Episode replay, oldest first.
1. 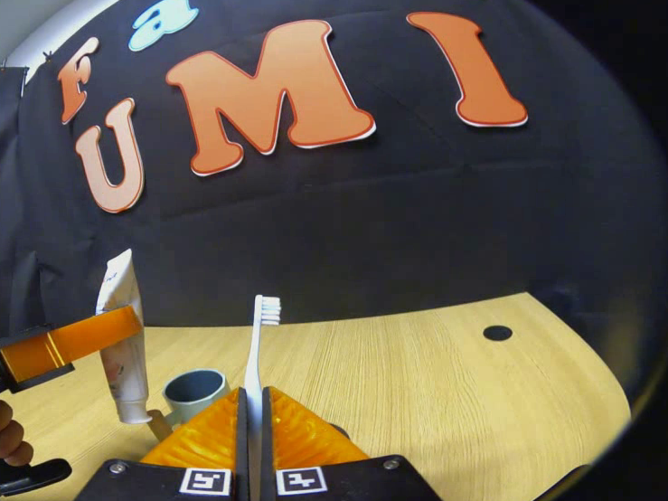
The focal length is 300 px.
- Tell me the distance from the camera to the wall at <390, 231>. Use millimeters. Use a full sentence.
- Looking through the camera, the wall at <390, 231> is about 538 mm away.
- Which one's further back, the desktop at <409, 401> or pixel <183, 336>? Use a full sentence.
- Depth comparison of the desktop at <409, 401> and pixel <183, 336>: the farther is pixel <183, 336>.
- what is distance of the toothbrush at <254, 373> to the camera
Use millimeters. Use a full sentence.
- The camera sees the toothbrush at <254, 373> at a depth of 137 mm.
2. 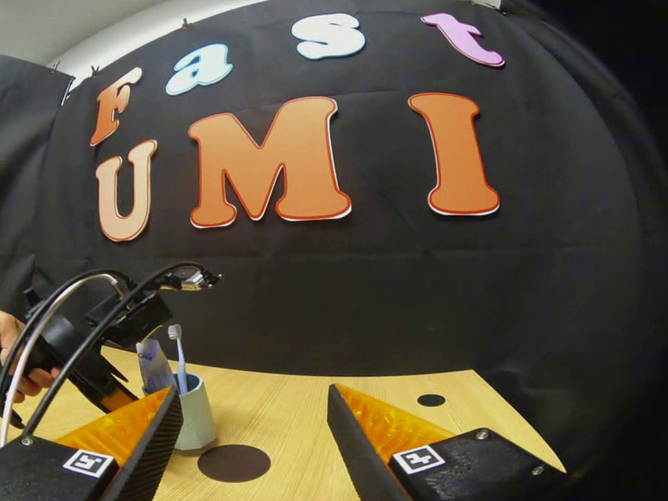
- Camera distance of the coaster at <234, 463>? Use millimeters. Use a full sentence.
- From the lens, the coaster at <234, 463> is about 275 mm away.
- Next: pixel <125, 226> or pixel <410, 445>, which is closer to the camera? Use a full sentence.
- Pixel <125, 226> and pixel <410, 445> differ in depth, and the closer of them is pixel <410, 445>.
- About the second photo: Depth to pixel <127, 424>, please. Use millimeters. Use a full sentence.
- The distance between the lens and pixel <127, 424> is 73 mm.
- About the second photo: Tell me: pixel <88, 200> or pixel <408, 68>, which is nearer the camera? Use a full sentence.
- From the camera's viewpoint, the closer of pixel <88, 200> and pixel <408, 68> is pixel <408, 68>.
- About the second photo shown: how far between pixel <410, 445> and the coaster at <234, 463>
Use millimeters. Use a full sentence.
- Measured in 3D, the distance from pixel <410, 445> to the coaster at <234, 463> is 346 mm.
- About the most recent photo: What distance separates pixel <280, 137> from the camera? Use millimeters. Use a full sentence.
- Pixel <280, 137> lies at roughly 579 mm from the camera.
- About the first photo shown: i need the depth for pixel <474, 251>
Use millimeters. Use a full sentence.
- In camera coordinates, pixel <474, 251> has a depth of 528 mm.
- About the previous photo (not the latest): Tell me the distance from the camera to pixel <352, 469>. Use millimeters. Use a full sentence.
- The distance between the lens and pixel <352, 469> is 63 mm.
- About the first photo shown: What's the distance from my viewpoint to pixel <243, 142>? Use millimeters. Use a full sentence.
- The distance between the lens and pixel <243, 142> is 500 mm.
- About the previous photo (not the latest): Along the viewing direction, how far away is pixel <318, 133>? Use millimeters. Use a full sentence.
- The estimated depth of pixel <318, 133> from the camera is 475 mm.
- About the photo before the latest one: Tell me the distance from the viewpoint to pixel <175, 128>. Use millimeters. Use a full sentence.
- Relative to the camera, pixel <175, 128> sits at a depth of 506 mm.
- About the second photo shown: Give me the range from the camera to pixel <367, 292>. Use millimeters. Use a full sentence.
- From where the picture was taken, pixel <367, 292> is about 586 mm away.
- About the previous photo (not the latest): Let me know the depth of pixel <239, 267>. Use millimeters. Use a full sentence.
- The range from the camera to pixel <239, 267> is 613 mm.
